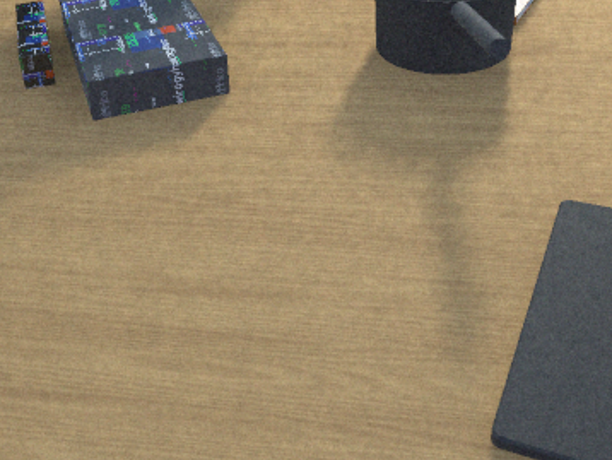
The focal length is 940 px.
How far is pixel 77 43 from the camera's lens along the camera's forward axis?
1.136m

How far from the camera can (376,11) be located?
3.825 feet

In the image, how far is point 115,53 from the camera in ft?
3.636

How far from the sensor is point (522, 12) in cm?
126.5

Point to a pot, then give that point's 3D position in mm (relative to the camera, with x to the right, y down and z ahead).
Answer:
(436, 24), at (152, -239, 1105)

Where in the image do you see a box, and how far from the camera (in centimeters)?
(35,45), 115.2 centimeters

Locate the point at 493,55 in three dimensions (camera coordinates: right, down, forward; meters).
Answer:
(0.183, -0.172, 0.944)

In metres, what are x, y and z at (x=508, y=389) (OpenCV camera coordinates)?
(0.144, 0.113, 0.728)

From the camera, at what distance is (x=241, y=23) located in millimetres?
1289

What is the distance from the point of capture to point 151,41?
1131 millimetres

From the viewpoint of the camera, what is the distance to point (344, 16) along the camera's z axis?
129.2 cm

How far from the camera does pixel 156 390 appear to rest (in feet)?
2.439
